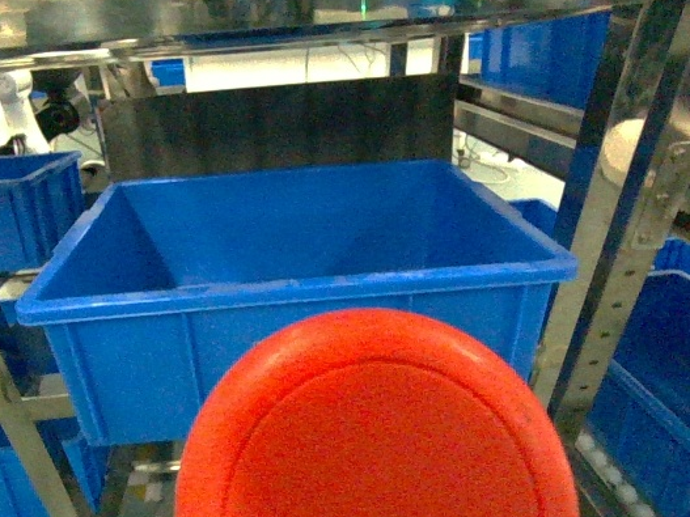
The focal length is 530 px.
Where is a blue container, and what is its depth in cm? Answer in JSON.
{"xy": [180, 272], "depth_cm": 77.5}
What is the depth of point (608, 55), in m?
0.474
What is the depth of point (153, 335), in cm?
44.2
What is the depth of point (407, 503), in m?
0.089
